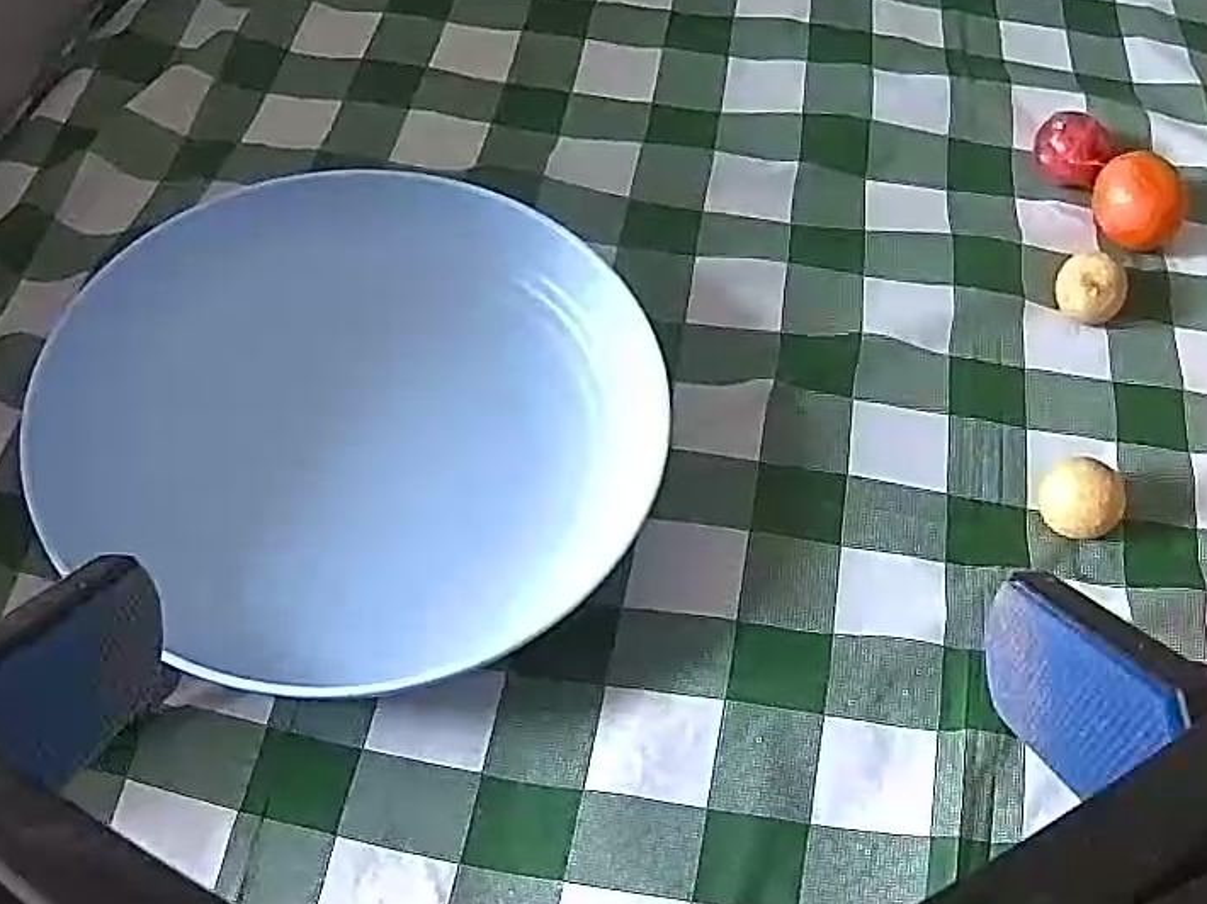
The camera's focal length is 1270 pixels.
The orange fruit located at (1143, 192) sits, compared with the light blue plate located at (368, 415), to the right in the photo.
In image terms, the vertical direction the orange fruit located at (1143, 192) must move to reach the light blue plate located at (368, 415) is down.
